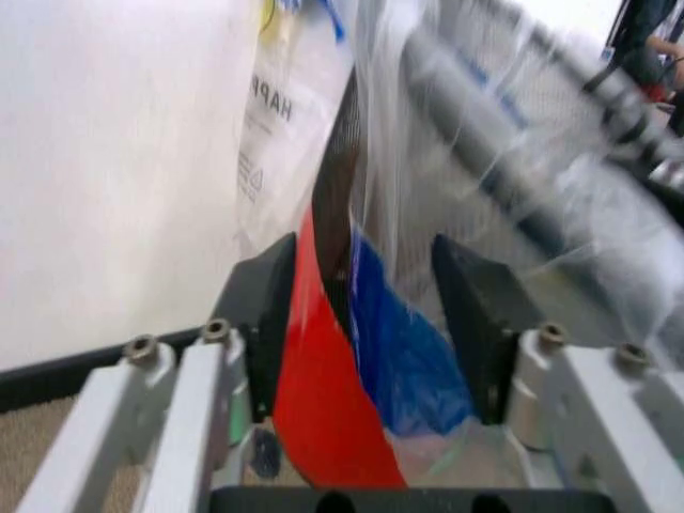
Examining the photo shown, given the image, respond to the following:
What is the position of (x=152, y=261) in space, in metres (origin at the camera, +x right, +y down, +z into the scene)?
(-0.237, 0.000, 0.434)

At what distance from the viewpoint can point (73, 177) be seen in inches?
14.22

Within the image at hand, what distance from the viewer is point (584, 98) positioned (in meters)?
0.254

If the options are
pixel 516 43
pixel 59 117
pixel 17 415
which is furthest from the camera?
pixel 17 415

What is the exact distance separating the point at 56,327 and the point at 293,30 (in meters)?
0.390

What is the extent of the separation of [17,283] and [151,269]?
133 millimetres

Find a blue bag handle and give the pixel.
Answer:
(402, 342)

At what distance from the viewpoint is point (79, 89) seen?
33.2 centimetres

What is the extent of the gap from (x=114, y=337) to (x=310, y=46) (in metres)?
0.379

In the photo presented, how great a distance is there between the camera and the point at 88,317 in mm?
432

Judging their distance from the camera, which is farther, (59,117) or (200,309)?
(200,309)

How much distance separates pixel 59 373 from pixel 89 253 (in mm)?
142

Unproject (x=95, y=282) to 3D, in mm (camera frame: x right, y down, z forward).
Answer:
(-297, 19, 417)

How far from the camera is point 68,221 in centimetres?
37.7

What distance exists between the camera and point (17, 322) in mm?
401

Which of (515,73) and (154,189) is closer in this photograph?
(515,73)

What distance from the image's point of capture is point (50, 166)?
349mm

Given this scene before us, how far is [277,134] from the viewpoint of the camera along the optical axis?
0.355 meters
